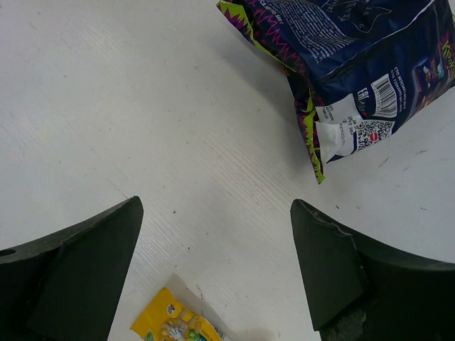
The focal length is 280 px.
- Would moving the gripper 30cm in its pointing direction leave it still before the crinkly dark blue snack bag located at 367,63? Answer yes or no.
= No.
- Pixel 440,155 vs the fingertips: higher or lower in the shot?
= Higher.
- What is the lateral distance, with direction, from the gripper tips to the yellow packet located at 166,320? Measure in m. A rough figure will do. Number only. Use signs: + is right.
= -0.05
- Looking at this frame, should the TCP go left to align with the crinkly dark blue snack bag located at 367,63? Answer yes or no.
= No.
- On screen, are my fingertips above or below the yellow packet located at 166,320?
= Above.
